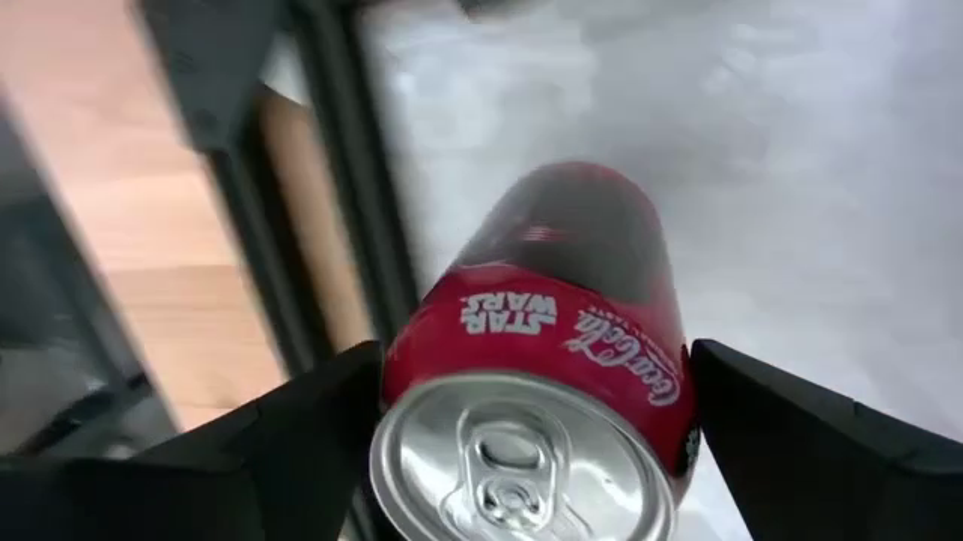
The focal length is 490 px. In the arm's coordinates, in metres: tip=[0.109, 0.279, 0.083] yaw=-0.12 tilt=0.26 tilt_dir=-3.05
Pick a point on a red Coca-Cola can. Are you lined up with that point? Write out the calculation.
Red Coca-Cola can: pixel (549, 338)
Going straight down, the gripper lands at: (530, 359)
Offset right in the picture: about 0.007 m
Offset up in the picture: about 0.021 m
Picture right, in the arm's axes = (cos(yaw), sin(yaw)) = (cos(-0.12), sin(-0.12)) = (0.993, -0.120)
Picture up, in the arm's axes = (-sin(yaw), cos(yaw)) = (0.120, 0.993)
Move = offset right * picture right + offset up * picture up = 0.007 * (0.993, -0.120) + 0.021 * (0.120, 0.993) = (0.009, 0.020) m
Goal = tip + move = (0.109, 0.279) + (0.009, 0.020) = (0.118, 0.299) m
Length of the move = sqrt(0.009^2 + 0.020^2) = 0.022 m
Lined up (within 0.02 m)? 0.022 >= 0.02, so no
